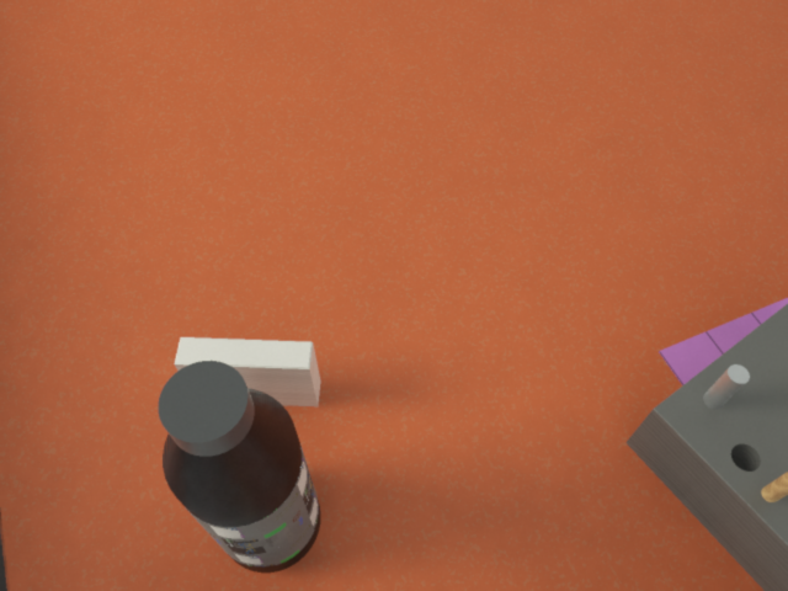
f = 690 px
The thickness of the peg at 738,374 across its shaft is 1.0 cm.
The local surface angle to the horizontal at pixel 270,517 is 90 degrees.
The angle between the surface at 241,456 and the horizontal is 66 degrees.
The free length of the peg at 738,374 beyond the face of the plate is 3.0 cm.
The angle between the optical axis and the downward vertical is 32 degrees.
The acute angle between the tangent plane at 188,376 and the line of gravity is 90 degrees.
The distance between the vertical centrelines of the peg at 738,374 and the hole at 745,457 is 3.1 cm.
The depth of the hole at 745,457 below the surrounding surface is 1.6 cm.
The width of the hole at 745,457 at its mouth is 1.4 cm.
